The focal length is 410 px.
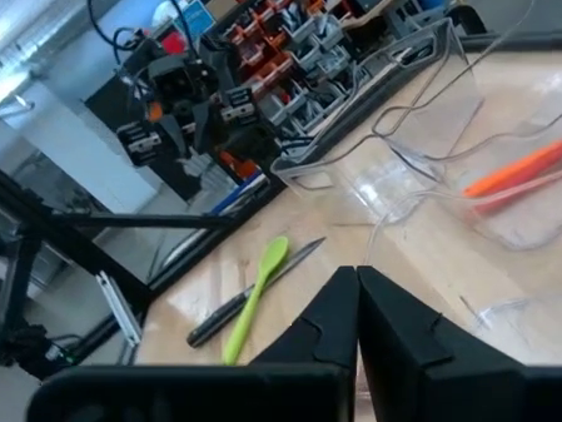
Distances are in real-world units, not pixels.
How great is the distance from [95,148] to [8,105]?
35.68 inches

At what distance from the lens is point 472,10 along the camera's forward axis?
68.4 centimetres

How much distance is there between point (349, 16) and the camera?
2.32 m

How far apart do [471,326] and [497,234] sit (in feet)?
0.29

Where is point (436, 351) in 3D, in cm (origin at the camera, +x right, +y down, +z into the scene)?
(2.4, 2.1, 6.0)

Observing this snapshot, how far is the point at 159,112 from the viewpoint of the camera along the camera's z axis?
0.53 meters

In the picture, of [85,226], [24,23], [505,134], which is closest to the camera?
[505,134]

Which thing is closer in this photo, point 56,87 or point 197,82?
point 197,82

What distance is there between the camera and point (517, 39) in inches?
20.32

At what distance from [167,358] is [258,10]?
2.12 m

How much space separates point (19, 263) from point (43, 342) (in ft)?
0.62

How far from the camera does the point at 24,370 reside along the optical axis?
2.639ft

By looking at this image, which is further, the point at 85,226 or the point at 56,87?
the point at 56,87

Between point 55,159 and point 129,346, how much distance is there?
178.33 inches

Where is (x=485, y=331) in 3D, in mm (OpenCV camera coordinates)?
(142, 83, 268)

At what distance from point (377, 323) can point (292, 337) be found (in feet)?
0.07

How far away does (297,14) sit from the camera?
2.21 metres

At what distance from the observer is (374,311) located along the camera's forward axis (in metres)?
0.08

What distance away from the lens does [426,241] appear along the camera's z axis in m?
0.38

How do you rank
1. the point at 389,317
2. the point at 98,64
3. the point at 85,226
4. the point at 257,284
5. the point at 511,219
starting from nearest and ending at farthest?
1. the point at 389,317
2. the point at 511,219
3. the point at 257,284
4. the point at 85,226
5. the point at 98,64

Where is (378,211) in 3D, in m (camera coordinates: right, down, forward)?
(0.117, 0.000, 0.476)

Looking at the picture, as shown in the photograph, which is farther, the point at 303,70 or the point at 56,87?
the point at 56,87

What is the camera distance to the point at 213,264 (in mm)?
733
